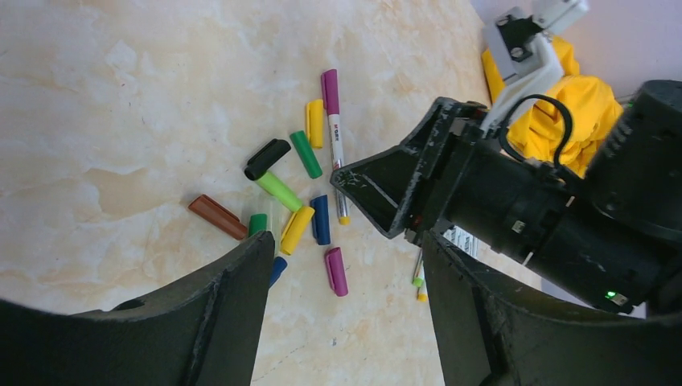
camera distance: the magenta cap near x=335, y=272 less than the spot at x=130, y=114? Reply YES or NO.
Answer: NO
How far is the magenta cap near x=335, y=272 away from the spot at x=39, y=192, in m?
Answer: 0.204m
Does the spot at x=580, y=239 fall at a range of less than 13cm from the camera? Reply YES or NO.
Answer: NO
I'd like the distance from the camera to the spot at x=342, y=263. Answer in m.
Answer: 0.303m
